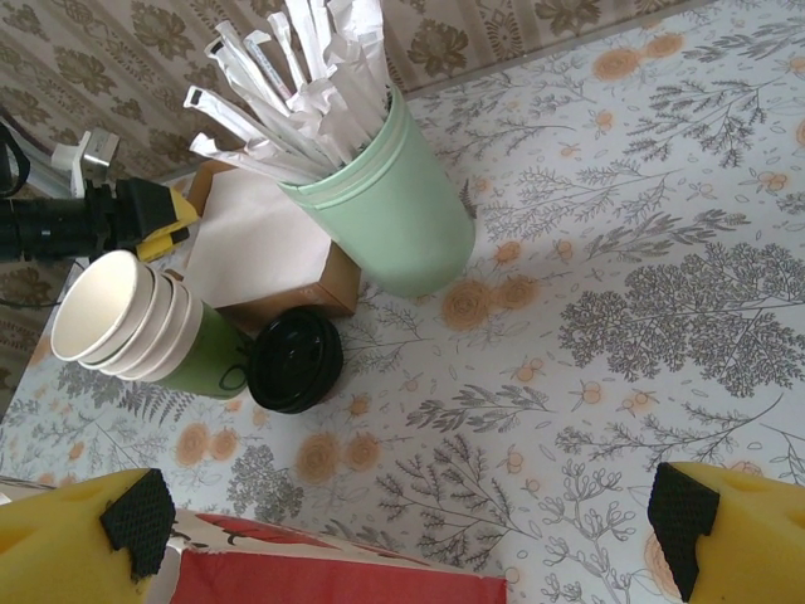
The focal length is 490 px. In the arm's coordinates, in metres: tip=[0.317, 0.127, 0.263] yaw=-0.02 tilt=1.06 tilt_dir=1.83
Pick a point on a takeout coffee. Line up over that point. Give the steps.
Takeout coffee: at (294, 361)
Where the gripper would land: (597, 562)
Offset right in the image ≈ -0.215 m
Offset up in the image ≈ 0.165 m
Image right, in the arm's axes = (cos(yaw), sin(yaw)) = (cos(-0.02), sin(-0.02)) = (1.000, -0.020)
Image up, in the arm's axes = (-sin(yaw), cos(yaw)) = (0.020, 1.000)
Move = offset right · image right + offset up · image up = -0.215 · (1.000, -0.020) + 0.165 · (0.020, 1.000) = (-0.212, 0.169) m
New position = tip + move = (0.317, 0.127) + (-0.212, 0.169) = (0.105, 0.296) m
Length of the move = √((-0.212)² + 0.169²) = 0.271 m
Lined up before the move (within 0.02 m)? 0.271 ≥ 0.02, so no
